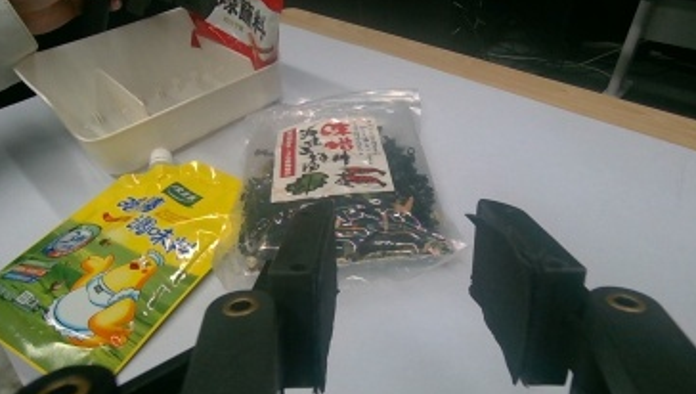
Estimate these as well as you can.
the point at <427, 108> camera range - 18.5 in.
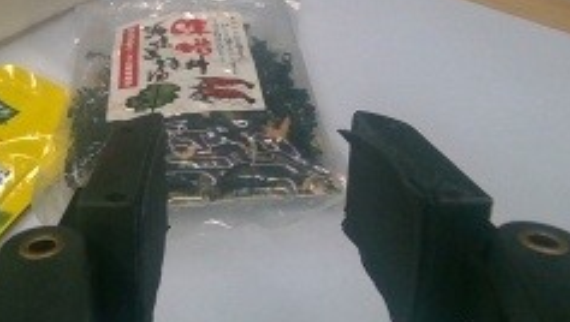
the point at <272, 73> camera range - 14.2 in.
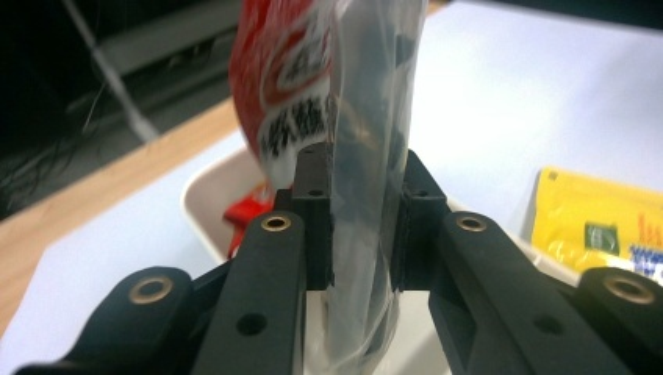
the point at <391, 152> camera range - 3.0 in.
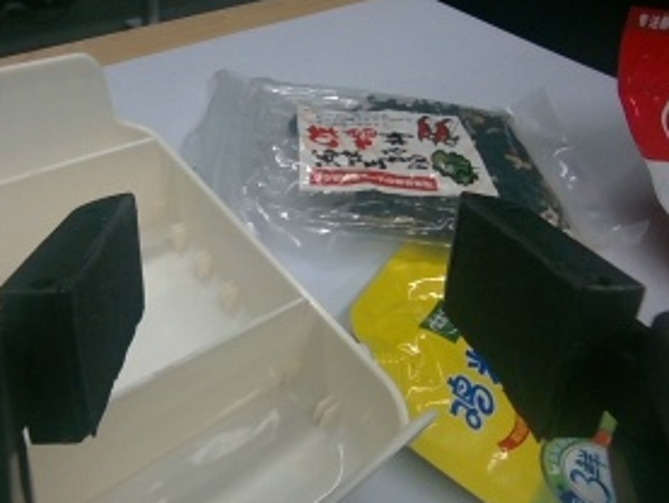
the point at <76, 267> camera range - 2.8 in.
